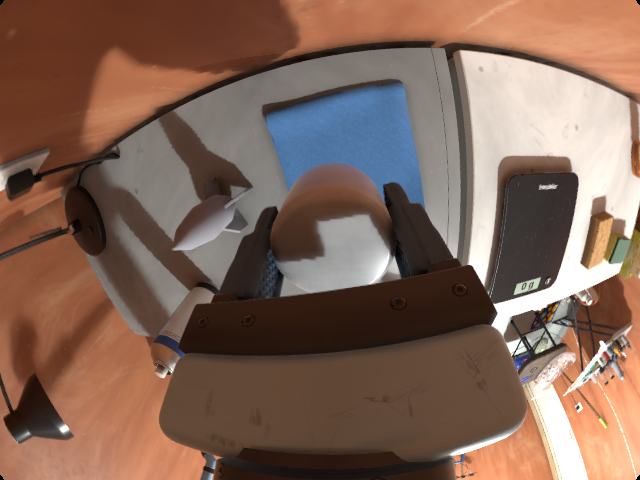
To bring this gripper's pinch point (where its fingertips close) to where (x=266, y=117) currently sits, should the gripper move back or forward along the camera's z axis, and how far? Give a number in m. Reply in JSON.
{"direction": "forward", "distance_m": 0.087}

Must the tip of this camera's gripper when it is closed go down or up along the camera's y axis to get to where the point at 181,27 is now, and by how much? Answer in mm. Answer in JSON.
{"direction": "up", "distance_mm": 122}

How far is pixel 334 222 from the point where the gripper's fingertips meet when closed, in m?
0.046

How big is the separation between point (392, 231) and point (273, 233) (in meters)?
0.057

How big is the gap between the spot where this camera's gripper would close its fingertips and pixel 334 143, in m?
0.138

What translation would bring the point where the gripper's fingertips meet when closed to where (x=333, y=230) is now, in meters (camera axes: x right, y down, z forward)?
(-0.002, 0.013, -0.043)

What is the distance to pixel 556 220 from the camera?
0.790 ft

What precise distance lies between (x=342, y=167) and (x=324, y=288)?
0.229 ft

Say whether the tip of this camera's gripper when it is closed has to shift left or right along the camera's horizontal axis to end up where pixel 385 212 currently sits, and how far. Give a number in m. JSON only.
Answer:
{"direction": "right", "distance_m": 0.022}

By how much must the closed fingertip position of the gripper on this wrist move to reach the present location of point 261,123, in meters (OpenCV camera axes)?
(-0.077, -0.120, 0.102)

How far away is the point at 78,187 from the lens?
11.99 inches

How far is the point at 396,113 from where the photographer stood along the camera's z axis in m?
0.227

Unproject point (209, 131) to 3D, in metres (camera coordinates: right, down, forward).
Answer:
(-0.141, -0.139, 0.261)

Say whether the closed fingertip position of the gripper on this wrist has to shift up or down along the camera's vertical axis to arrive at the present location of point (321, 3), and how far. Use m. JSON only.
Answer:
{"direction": "up", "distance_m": 0.150}

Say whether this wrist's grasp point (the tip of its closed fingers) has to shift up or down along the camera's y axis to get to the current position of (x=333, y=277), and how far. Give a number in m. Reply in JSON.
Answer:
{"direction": "down", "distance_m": 0.037}

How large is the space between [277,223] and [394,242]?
5.7 centimetres

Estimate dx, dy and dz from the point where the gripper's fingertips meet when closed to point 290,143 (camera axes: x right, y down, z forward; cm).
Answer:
(-4.2, -9.4, 10.6)

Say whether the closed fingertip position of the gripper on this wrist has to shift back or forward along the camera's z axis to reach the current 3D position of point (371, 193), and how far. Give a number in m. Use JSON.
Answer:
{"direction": "back", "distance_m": 0.040}

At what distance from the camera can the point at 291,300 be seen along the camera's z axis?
0.069m

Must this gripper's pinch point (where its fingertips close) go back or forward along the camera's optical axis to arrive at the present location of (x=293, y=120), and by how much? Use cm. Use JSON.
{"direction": "forward", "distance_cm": 9.0}
